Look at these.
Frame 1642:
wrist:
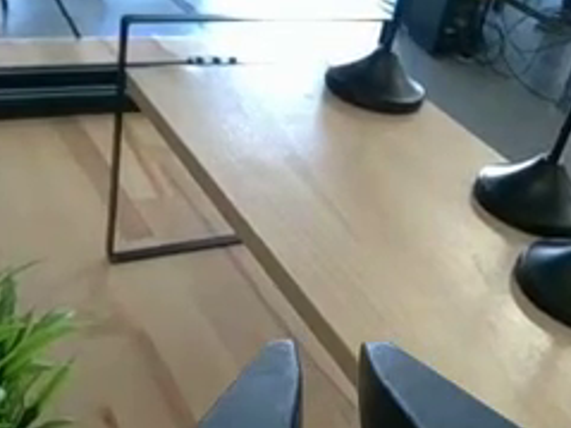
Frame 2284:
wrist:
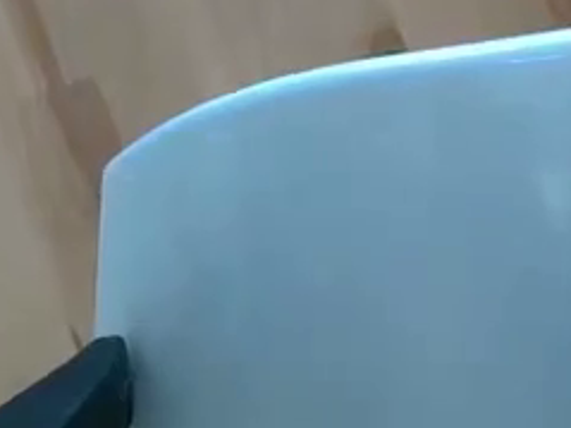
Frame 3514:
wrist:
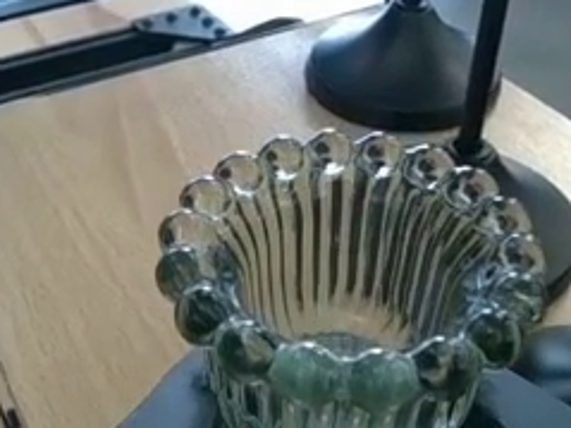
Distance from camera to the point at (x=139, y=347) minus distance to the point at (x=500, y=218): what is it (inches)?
By about 3.4 inches.
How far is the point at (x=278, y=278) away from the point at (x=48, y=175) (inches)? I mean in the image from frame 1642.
It comes to 14.1 inches.
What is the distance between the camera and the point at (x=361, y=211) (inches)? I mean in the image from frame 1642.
That's 15.8 inches.
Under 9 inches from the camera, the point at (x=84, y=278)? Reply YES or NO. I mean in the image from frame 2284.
YES.
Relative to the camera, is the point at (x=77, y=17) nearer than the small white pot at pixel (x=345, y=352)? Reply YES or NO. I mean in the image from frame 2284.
NO.
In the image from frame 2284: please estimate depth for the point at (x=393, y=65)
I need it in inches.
3.1 inches or so.
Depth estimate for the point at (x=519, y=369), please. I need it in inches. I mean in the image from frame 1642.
Its depth is about 12.5 inches.
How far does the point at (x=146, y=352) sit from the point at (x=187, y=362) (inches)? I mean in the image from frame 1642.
Estimated: 1.1 inches.
